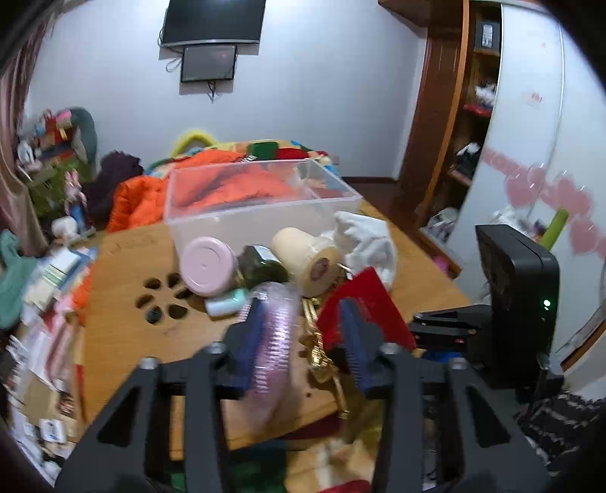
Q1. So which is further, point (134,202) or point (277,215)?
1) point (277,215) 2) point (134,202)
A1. 2)

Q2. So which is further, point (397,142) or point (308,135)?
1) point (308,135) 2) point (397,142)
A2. 2)

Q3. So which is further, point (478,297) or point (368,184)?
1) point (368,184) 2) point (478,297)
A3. 1)

